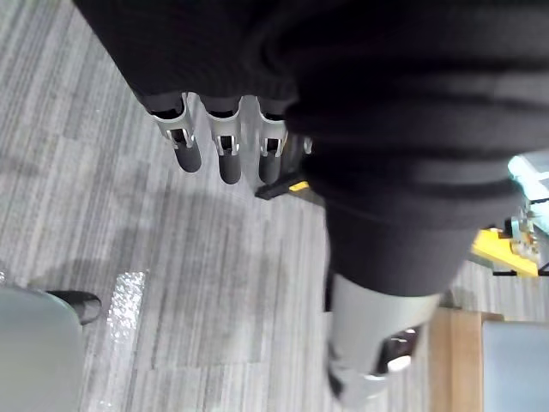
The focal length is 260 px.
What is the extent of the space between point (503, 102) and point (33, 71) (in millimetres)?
805

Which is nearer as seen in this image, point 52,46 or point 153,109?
point 153,109

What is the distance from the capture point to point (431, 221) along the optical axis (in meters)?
0.079

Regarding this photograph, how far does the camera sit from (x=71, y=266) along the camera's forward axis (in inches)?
20.97

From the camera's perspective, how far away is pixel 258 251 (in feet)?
2.406

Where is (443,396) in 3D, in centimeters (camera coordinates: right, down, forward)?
(73.5, 81.4, 116.4)

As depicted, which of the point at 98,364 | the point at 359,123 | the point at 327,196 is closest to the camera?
the point at 359,123

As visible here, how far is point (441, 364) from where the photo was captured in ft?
3.942

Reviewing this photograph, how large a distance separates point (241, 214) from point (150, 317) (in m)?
0.323

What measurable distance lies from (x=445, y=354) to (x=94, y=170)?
152.6 centimetres

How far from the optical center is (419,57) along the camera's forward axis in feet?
0.167

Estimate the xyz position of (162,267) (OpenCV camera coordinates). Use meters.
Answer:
(-0.271, 0.120, 0.599)

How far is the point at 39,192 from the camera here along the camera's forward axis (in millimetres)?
523

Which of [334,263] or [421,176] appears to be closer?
[421,176]

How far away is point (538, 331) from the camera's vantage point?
3.172ft

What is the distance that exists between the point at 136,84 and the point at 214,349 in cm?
66.9

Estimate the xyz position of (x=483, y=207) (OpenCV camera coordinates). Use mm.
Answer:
(56, -2, 71)

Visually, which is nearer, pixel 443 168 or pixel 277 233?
pixel 443 168

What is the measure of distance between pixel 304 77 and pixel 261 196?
0.705m

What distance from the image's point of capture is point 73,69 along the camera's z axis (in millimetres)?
584

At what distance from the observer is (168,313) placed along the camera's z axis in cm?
59.4

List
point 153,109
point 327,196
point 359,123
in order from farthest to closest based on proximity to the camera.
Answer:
1. point 153,109
2. point 327,196
3. point 359,123

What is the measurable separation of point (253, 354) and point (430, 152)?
0.732m
